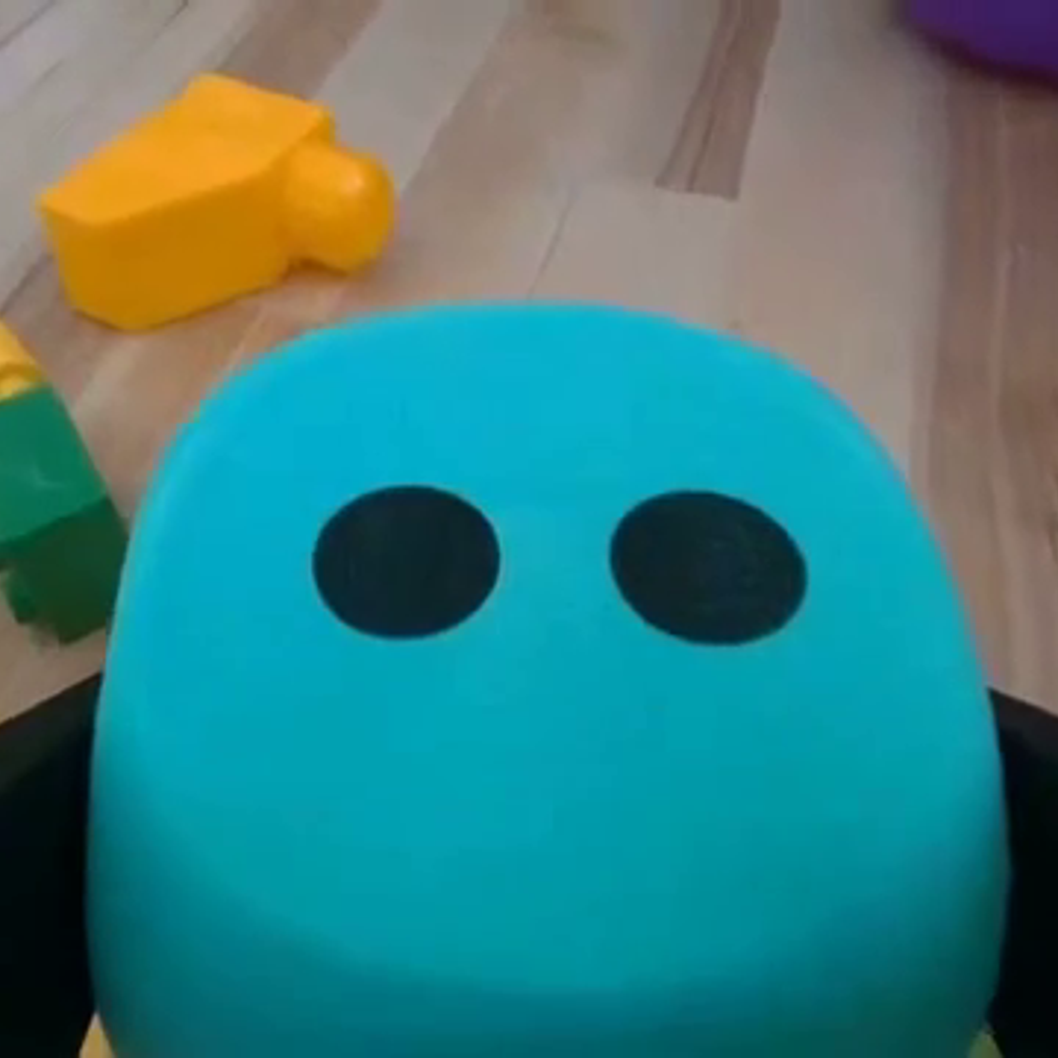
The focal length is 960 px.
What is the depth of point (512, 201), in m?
0.26
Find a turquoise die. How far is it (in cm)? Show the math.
Location: (536, 589)
Edge pixels: (104, 680), (980, 680)
Apparent size = 980 - 104 = 876 px
True size ~ 6.8 cm
Depth = focal length * true size / apparent size = 960 * 6.8 / 876 = 7.5 cm
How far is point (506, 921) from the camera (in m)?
0.06
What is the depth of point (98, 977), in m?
0.07
